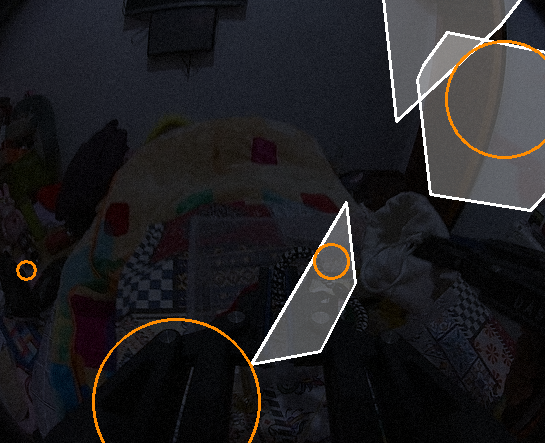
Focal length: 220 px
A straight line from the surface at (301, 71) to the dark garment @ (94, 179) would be 138 cm long.
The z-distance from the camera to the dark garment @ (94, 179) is 51 cm.
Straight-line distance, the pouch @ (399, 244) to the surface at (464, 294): 30 cm.
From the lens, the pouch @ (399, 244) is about 14 cm away.
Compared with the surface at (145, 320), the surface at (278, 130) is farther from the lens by 52 cm.
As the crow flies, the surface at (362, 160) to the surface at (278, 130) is 146 cm.
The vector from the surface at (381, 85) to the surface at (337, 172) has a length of 95 cm.
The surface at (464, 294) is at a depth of 26 cm.
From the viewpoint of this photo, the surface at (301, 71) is 126 cm away.
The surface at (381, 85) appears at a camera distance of 146 cm.
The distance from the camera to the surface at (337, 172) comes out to 142 cm.
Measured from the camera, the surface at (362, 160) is 190 cm away.
